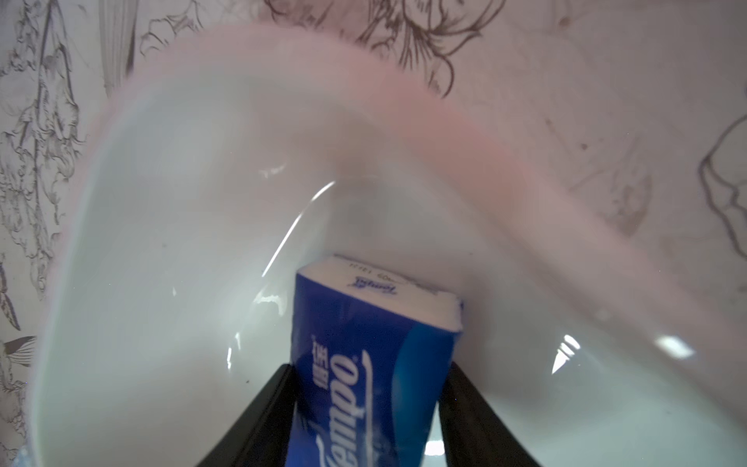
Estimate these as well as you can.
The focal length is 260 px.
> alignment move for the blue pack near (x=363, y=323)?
0.001 metres left, 0.032 metres up
